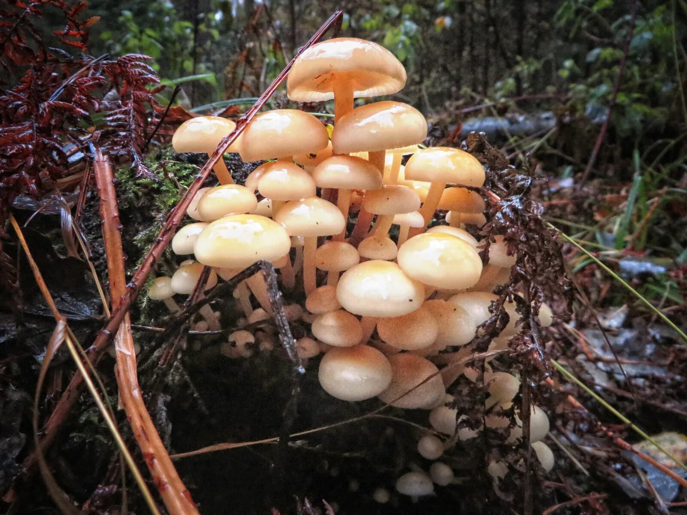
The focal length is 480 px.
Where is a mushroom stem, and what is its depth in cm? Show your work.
Pixel: (309, 264)
Endpoints: (308, 295), (310, 236)
Size in the image = √((310 − 308)² + (295 − 236)²) = 59 px
Actual size ≈ 2.7 cm
Distance = focal length × actual size / size in the image = 480 × 2.7 / 59 = 22.0 cm
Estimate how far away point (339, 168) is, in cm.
19.3
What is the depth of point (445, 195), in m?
0.239
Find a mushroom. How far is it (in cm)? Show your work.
Pixel: (377, 139)
Endpoints: (351, 241), (392, 102)
Size in the image = √((392 − 351)² + (241 − 102)²) = 145 px
Actual size ≈ 5.7 cm
Distance = focal length × actual size / size in the image = 480 × 5.7 / 145 = 18.9 cm
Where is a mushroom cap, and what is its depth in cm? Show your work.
Pixel: (345, 67)
Endpoints: (289, 75), (402, 65)
Size in the image = √((402 − 289)² + (75 − 65)²) = 113 px
Actual size ≈ 4.5 cm
Distance = focal length × actual size / size in the image = 480 × 4.5 / 113 = 19.1 cm
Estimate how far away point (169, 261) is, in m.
0.243
